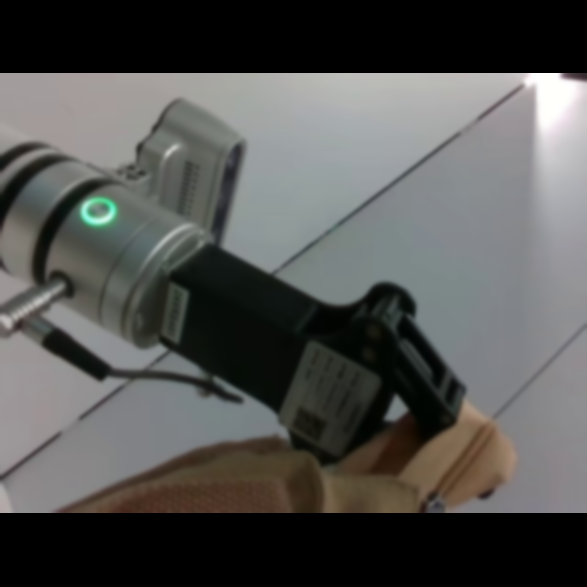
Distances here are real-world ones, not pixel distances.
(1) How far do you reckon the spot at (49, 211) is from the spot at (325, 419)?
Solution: Around 119 mm, point to point.
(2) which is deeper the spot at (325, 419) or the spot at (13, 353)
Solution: Farther: the spot at (13, 353)
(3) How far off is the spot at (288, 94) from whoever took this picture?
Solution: It's roughly 809 mm from the lens.
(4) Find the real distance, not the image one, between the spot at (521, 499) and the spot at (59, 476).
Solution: 550 mm or so.
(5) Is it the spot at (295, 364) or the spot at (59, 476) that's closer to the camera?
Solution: The closer one is the spot at (295, 364).
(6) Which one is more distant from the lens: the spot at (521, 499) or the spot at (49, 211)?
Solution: The spot at (521, 499), I'd say.
